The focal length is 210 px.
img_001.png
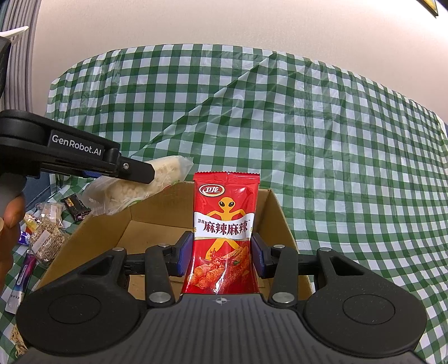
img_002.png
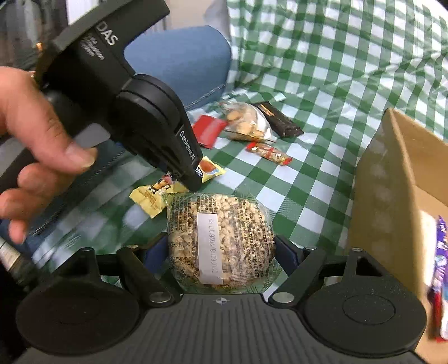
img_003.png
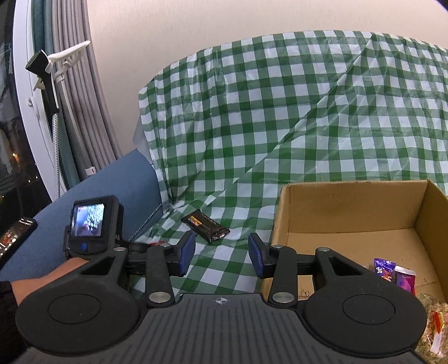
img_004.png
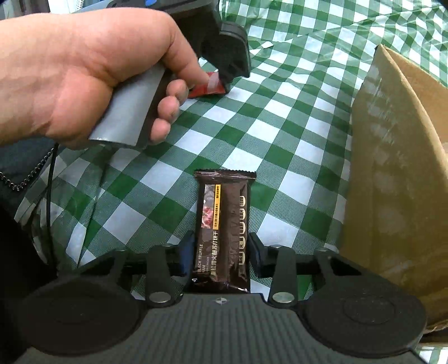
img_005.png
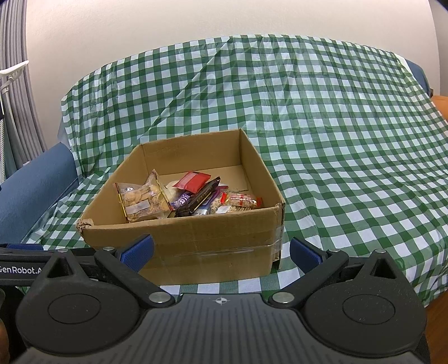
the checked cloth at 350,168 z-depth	0.543 metres
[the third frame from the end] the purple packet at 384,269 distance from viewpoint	0.198 metres
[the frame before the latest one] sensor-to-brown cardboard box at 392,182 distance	0.110 metres
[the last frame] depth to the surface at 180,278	0.286 metres
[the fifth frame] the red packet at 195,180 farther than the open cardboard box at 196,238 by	0.202 metres
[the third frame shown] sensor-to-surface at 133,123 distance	0.877 metres
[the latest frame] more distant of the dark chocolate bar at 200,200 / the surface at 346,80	the surface at 346,80
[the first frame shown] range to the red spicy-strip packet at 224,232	0.147 metres
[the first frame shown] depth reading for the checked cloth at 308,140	0.532 metres
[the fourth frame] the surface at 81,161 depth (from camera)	0.186 metres
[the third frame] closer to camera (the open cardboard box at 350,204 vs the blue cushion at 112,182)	the open cardboard box
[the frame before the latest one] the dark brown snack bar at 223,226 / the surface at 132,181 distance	0.113 metres
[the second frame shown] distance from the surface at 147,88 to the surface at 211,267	0.094 metres
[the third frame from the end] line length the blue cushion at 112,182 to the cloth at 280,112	0.445 metres
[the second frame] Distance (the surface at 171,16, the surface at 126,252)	1.010 metres
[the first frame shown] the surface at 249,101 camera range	0.545 metres
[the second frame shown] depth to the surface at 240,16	0.364 metres
